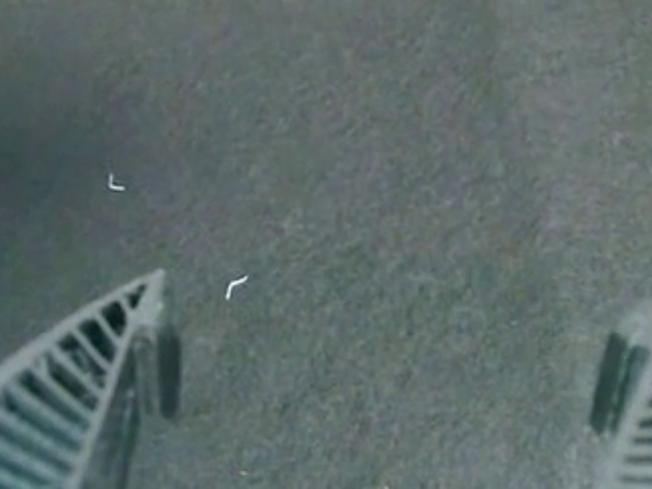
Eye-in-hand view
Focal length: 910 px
(1) Given 700mm, is the point at (x=267, y=81) nearer the camera than that? (Y/N)
Solution: Y
(2) For this image, determine the depth of the point at (x=255, y=261). No need to be exact. Use a full sentence.
Solution: The range from the camera to the point at (x=255, y=261) is 289mm.
(3) Compute the depth of the point at (x=225, y=427) in camera coordinates. No need to be exact. Use a full sentence.
Solution: Along the camera's viewing axis, the point at (x=225, y=427) is 282mm out.
(4) Straight-line distance, the point at (x=255, y=261) to the point at (x=121, y=183)? No need to be exact. Tell me briefly.
Solution: The point at (x=255, y=261) and the point at (x=121, y=183) are 52mm apart.
(5) How far is the point at (x=121, y=183) from where the picture was taken? No need to be exact. Use a full sentence.
Solution: The estimated depth of the point at (x=121, y=183) from the camera is 295mm.
(6) Straight-line distance, the point at (x=356, y=5) to the point at (x=416, y=297)? No need to be exact. Use a full sentence.
Solution: distance from the point at (x=356, y=5) to the point at (x=416, y=297) is roughly 98mm
